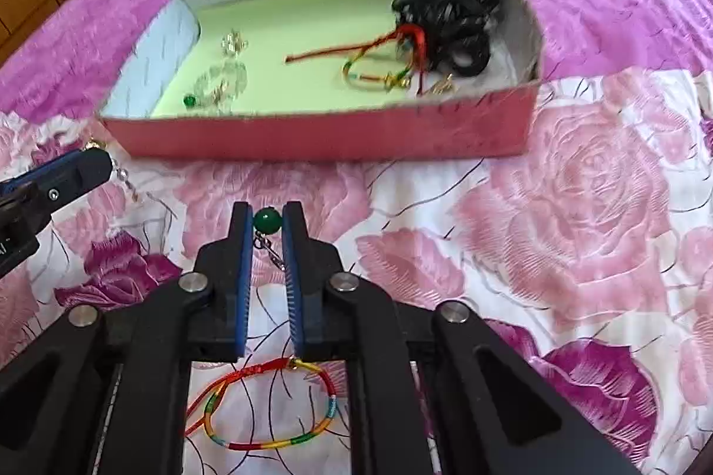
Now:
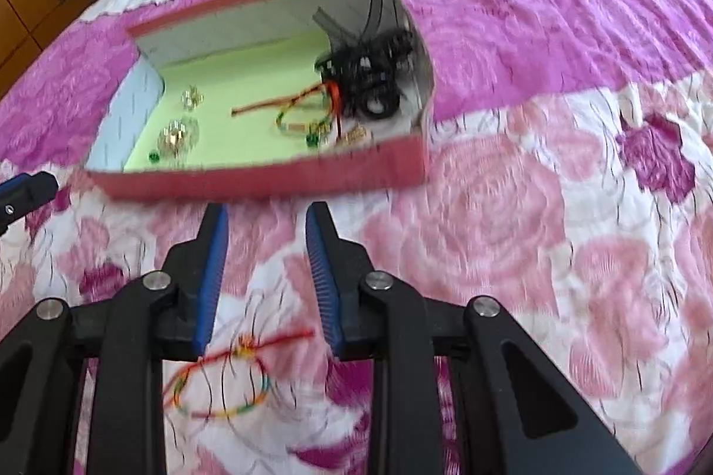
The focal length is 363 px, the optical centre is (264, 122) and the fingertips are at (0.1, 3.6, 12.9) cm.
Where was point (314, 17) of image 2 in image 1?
out of view
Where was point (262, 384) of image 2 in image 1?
[328, 408]
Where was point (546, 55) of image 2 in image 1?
[631, 28]
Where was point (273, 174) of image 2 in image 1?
[345, 129]
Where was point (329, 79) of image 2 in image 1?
[408, 25]
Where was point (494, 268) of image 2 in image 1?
[606, 258]
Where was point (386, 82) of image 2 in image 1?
[479, 31]
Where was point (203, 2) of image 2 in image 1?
out of view
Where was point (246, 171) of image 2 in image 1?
[311, 121]
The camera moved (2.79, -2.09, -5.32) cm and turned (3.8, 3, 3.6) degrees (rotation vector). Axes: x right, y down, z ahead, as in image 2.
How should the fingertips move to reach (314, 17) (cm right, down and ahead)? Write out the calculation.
Match in image 1: out of view, so can't triangulate
Depth by eye ~ 28.1 cm
Right of the camera ~ 4.0 cm
Down from the camera ~ -8.4 cm
From the fingertips = (right, down, depth) - fingertips = (4.0, -8.4, 28.1) - (0.1, 3.6, 12.9) = (3.9, -12.0, 15.2) cm
Would the fingertips close on that exact spot? no
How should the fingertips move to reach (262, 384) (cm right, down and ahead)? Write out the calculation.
Match in image 1: (328, 408)
Lens distortion: too large to triangulate
Depth by eye ~ 15.6 cm
Right of the camera ~ -0.1 cm
Down from the camera ~ 13.9 cm
From the fingertips = (right, down, depth) - fingertips = (-0.1, 13.9, 15.6) - (0.1, 3.6, 12.9) = (-0.2, 10.3, 2.7) cm
Would the fingertips close on that exact spot? no
